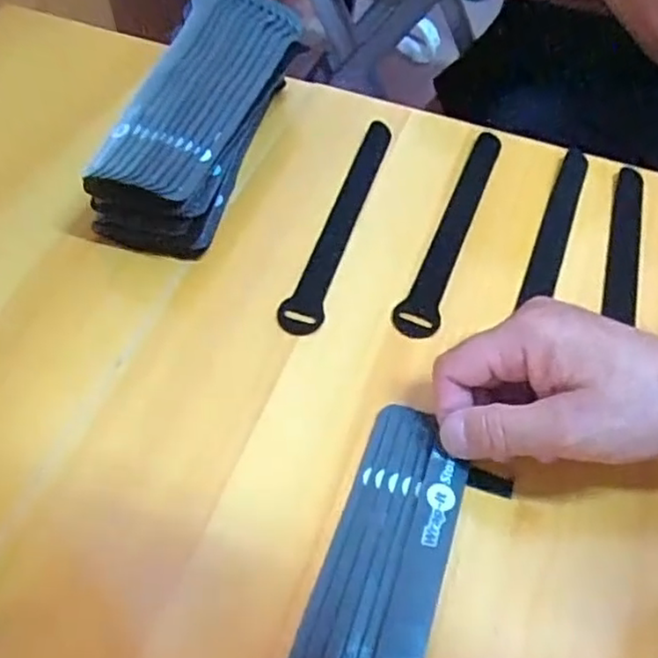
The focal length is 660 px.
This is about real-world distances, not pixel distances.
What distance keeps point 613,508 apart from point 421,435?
98 millimetres

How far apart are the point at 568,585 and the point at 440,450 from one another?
0.275 feet

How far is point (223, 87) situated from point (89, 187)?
11.0 cm

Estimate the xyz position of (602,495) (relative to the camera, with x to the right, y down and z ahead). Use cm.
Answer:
(13.4, 8.2, 33.7)

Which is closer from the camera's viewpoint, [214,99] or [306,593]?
[306,593]

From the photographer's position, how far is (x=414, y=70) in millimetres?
1491

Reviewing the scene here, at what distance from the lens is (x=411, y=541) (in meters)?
0.312

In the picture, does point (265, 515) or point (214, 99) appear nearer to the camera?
point (265, 515)

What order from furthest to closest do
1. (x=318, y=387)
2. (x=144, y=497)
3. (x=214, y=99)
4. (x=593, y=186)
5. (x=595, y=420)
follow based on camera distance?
1. (x=593, y=186)
2. (x=214, y=99)
3. (x=318, y=387)
4. (x=144, y=497)
5. (x=595, y=420)

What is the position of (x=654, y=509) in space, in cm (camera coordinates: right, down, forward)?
(15.9, 8.8, 33.7)

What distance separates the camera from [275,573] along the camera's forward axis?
31.0cm

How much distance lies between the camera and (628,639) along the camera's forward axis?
0.310 meters

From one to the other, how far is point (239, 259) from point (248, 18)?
0.175 meters

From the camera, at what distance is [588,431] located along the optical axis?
0.937 feet

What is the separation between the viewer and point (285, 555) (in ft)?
1.034

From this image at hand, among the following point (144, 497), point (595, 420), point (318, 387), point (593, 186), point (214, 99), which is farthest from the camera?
point (593, 186)

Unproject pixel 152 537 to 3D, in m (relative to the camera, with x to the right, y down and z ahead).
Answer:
(-0.083, 0.098, 0.311)

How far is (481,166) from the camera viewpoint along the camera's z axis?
488 millimetres

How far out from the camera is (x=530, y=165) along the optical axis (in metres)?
0.494

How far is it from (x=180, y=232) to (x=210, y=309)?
1.96 inches

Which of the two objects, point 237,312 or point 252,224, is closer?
point 237,312

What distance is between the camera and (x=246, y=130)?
0.422 meters

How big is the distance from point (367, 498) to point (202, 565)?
83mm
